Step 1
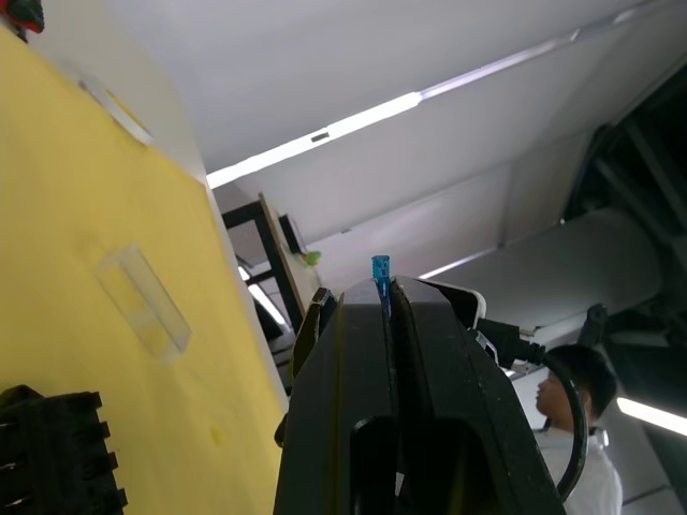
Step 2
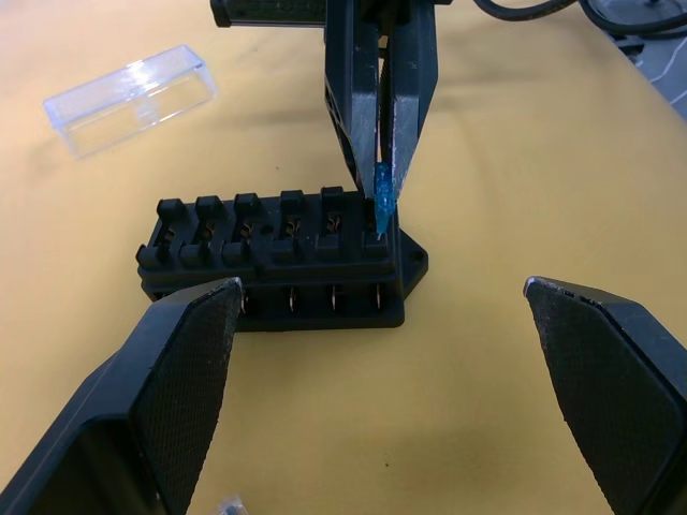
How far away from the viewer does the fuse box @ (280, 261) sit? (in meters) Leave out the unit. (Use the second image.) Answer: 0.136
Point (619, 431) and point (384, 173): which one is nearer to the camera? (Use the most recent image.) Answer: point (619, 431)
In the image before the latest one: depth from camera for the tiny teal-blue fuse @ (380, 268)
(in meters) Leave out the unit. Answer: 0.105
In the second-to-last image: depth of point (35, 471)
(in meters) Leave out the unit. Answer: 0.159
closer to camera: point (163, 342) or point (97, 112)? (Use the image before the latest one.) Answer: point (163, 342)
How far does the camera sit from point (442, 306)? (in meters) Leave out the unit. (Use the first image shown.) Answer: 0.076
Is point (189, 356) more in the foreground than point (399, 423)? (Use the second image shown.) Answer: Yes.
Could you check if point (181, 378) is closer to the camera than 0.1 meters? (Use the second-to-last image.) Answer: No.
